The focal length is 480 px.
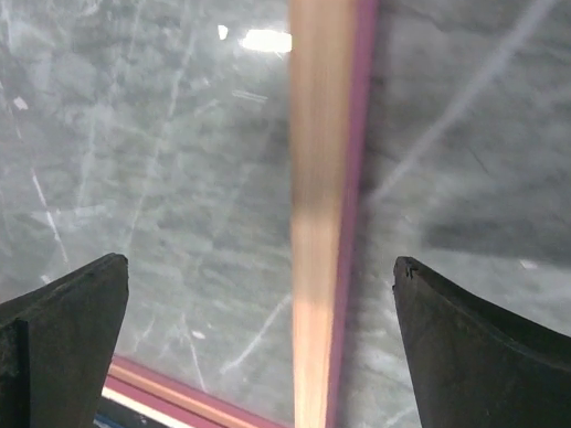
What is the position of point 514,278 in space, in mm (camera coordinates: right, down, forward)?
(72, 20, 153)

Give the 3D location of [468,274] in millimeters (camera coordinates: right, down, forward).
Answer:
(60, 20, 159)

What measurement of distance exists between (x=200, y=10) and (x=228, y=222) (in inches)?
3.25

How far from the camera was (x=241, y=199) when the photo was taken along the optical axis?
180 mm

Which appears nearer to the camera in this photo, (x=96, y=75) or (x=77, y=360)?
(x=77, y=360)

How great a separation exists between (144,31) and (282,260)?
3.86 inches

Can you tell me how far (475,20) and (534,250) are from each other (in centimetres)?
7.1

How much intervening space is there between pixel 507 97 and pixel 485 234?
1.77 inches

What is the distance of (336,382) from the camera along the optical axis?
0.732 ft

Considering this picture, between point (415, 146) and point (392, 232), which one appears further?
point (392, 232)

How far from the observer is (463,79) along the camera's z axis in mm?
121

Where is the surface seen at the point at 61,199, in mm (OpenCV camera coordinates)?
(-110, -7, 231)

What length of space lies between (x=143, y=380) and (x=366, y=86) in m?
0.26

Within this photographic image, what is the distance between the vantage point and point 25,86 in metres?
0.19

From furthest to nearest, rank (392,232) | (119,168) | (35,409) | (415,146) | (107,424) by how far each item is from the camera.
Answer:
(107,424) > (119,168) > (392,232) > (415,146) > (35,409)

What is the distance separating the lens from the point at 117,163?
0.20 m

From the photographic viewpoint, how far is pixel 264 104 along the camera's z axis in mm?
149

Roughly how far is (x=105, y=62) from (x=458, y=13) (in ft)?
0.38

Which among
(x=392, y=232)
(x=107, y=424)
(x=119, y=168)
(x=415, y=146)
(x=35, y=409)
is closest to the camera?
(x=35, y=409)

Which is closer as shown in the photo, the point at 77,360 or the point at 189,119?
the point at 77,360

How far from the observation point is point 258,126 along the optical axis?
155 mm

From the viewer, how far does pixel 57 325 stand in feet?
0.33

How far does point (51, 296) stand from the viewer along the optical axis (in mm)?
104
